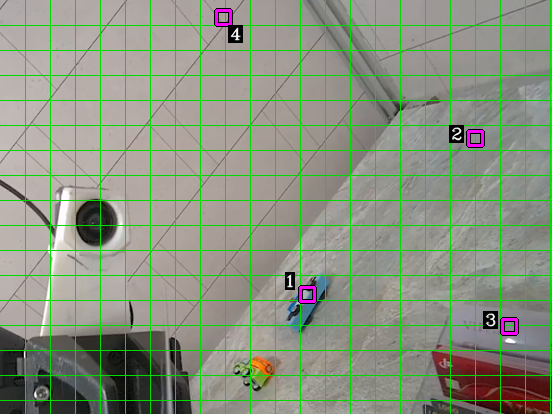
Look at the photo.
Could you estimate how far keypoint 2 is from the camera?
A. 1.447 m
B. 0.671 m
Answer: B
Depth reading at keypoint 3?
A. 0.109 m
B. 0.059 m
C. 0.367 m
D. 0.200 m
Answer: C
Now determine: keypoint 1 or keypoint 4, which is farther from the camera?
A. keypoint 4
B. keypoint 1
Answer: A
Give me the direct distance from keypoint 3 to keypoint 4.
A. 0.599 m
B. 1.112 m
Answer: A
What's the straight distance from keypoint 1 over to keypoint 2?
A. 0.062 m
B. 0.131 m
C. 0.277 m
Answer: C
